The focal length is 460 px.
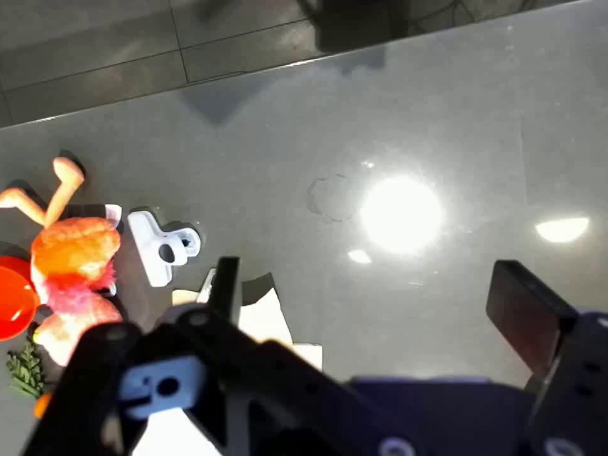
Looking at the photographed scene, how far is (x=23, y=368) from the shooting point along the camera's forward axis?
22.11 inches

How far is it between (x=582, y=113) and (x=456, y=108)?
0.115 meters

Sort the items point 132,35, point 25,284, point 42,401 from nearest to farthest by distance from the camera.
point 25,284, point 42,401, point 132,35

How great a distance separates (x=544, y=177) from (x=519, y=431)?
17.36 inches

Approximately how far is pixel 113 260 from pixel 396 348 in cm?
33.9

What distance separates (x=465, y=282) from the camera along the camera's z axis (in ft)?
1.646

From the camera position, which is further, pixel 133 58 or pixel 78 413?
pixel 133 58

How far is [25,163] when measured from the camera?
513mm

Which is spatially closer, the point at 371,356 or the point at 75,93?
the point at 371,356

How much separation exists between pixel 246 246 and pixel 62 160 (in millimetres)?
216

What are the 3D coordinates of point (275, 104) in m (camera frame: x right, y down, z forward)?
(-0.030, -0.126, 0.474)

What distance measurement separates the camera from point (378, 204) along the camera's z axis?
1.608 feet

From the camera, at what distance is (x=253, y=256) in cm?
51.6

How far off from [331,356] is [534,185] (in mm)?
282

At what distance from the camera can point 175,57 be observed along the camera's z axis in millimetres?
1382

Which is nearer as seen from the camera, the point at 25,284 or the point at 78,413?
the point at 78,413

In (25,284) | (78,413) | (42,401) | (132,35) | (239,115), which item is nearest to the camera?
(78,413)

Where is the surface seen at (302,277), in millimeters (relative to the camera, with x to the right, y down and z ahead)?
(-2, 55, 517)

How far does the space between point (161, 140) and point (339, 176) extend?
0.639 ft

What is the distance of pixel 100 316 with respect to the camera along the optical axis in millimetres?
496

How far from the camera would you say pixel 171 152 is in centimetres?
49.6

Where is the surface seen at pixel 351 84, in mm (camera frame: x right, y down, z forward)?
(47, -142, 463)

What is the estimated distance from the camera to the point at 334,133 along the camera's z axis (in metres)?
0.477
